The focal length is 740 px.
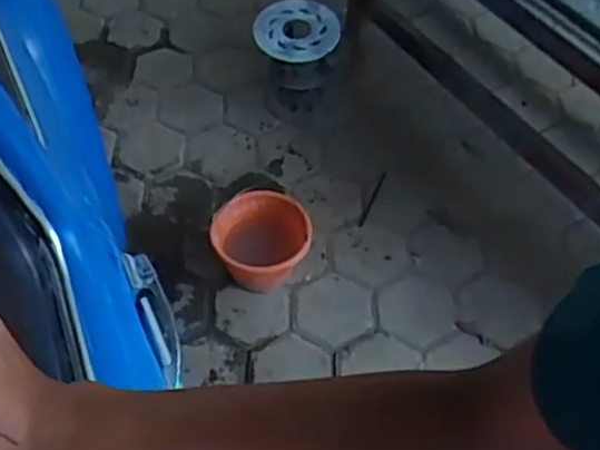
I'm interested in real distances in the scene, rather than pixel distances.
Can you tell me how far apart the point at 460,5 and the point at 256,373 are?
114.7cm

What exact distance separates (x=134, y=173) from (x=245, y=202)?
411mm

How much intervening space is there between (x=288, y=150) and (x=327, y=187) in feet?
0.57

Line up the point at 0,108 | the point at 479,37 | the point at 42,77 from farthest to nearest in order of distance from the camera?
the point at 479,37 > the point at 42,77 > the point at 0,108

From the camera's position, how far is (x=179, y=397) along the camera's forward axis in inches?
16.05

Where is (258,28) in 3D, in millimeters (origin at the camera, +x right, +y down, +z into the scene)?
(-104, -493, 1861)

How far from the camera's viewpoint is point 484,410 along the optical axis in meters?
0.40

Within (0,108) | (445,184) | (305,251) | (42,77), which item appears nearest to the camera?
(0,108)

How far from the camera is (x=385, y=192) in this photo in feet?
6.03

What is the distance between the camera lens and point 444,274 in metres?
1.75

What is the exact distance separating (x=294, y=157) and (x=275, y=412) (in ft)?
5.20

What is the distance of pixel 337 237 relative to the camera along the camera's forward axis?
182.1 centimetres

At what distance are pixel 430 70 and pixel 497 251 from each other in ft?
1.69

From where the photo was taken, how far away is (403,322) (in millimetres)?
1704

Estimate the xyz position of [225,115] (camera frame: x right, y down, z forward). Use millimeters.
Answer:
(-212, -311, 2095)

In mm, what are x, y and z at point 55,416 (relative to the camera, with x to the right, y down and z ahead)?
(-119, 93, 354)

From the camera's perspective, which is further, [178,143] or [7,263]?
[178,143]

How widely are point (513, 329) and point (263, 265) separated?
57.3 centimetres

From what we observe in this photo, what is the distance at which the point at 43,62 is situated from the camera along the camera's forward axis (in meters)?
1.36

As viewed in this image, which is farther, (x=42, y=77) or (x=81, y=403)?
(x=42, y=77)

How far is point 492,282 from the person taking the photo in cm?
172.5

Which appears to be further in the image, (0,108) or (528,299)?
(528,299)

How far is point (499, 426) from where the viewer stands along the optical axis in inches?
15.44
